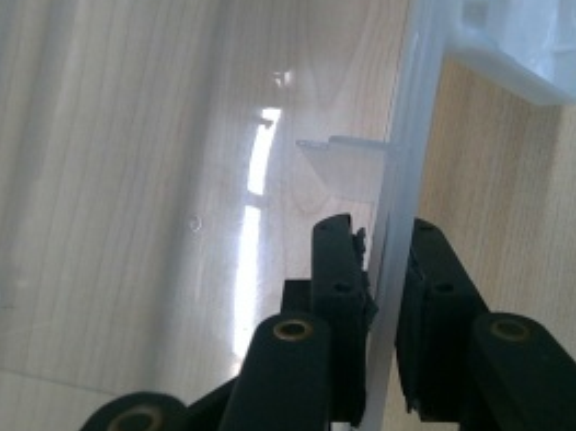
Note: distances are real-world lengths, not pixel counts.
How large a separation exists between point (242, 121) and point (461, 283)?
135 mm

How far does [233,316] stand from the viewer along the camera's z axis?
190 mm

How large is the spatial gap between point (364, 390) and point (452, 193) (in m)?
0.117

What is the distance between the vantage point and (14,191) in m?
0.207

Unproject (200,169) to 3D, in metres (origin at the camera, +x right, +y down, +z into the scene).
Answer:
(-0.035, -0.018, 0.196)

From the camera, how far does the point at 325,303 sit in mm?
79

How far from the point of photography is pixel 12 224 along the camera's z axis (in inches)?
8.13

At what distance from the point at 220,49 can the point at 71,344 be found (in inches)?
5.32

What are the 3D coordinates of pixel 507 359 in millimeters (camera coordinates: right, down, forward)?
(30, 20, 62)

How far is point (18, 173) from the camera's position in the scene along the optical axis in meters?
0.207

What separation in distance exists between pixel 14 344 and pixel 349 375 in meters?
0.177

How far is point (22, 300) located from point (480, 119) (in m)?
0.199

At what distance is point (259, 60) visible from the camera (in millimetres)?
195

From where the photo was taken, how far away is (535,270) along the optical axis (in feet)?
0.566

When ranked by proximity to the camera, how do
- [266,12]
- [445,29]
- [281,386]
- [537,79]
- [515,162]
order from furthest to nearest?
1. [266,12]
2. [515,162]
3. [537,79]
4. [445,29]
5. [281,386]

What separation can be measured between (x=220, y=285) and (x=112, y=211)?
54mm

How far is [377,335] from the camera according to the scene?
0.084 metres

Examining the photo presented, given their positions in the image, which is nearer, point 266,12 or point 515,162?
point 515,162

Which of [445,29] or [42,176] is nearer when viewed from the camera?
[445,29]

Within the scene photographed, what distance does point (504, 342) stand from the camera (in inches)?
2.62

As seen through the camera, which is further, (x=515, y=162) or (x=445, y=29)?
(x=515, y=162)

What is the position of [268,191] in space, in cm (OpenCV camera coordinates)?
(-0.7, -0.9, 19.1)

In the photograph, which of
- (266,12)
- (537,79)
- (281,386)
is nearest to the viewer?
(281,386)
